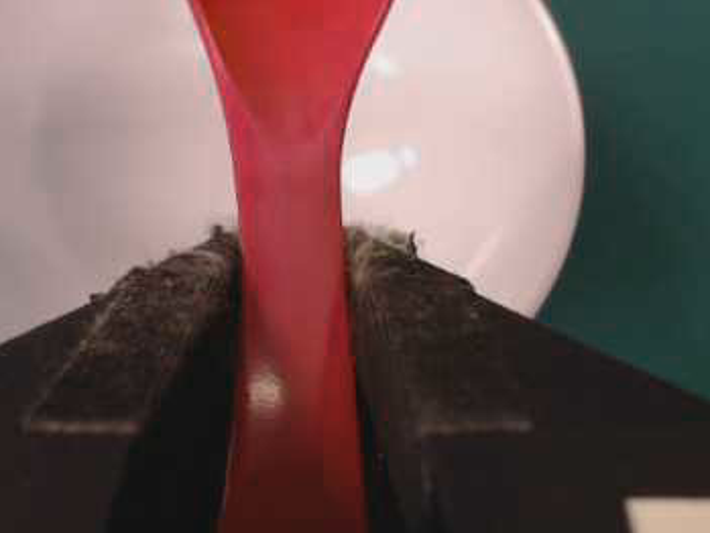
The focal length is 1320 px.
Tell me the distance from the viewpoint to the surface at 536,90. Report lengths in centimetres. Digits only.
30.9

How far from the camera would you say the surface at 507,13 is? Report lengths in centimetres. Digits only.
31.0

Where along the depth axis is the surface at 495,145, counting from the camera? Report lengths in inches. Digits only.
12.5

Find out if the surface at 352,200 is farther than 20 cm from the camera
yes

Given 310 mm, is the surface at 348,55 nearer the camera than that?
yes

